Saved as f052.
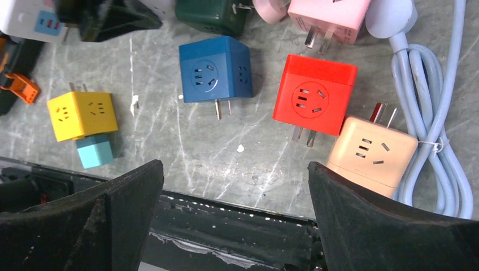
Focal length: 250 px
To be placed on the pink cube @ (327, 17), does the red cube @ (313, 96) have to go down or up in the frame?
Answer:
Up
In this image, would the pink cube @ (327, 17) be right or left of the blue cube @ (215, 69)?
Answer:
Right
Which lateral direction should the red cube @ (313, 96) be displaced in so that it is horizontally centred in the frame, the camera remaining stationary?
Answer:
Left
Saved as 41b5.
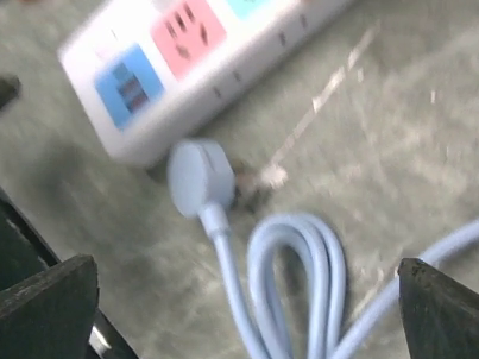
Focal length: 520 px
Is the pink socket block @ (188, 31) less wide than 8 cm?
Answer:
Yes
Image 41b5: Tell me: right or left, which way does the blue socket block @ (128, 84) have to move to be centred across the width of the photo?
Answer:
Right
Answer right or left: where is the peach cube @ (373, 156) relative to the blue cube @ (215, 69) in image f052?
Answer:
Right
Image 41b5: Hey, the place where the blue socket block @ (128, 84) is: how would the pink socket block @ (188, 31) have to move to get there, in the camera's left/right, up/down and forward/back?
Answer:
Left: 3.3 cm, down: 2.4 cm, forward: 1.2 cm
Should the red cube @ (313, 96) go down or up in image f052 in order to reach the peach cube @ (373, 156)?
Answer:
Down
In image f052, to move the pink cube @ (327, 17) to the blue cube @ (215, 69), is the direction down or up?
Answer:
Down
